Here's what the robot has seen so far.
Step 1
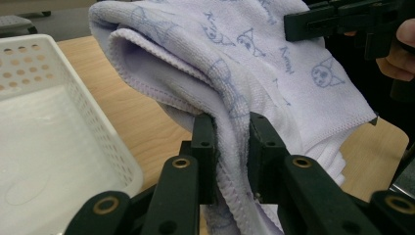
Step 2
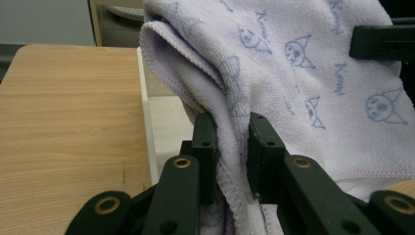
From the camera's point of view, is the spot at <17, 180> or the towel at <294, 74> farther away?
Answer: spot at <17, 180>
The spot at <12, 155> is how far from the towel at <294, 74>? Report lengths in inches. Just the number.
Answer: 11.7
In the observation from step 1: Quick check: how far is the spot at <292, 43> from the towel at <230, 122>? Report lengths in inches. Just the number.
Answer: 4.6
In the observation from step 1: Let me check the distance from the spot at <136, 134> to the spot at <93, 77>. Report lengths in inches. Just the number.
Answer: 6.4
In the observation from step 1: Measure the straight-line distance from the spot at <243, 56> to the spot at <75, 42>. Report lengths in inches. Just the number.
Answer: 17.3
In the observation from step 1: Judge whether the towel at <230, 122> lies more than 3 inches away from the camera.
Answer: Yes.
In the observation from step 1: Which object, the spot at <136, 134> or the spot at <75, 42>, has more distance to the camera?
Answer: spot at <75, 42>
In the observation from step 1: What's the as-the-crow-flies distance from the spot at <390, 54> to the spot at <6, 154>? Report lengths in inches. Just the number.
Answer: 16.5
